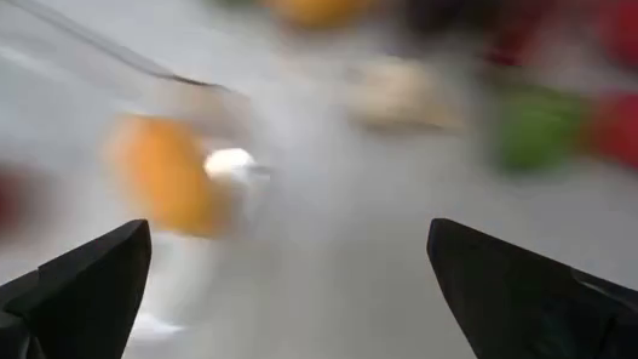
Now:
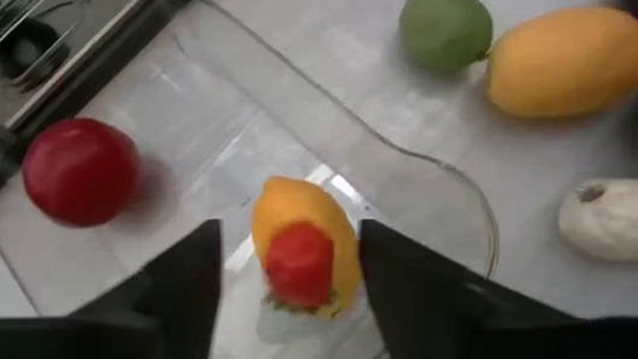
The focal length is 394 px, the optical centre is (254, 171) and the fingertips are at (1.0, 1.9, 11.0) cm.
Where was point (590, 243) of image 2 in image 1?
[369, 118]
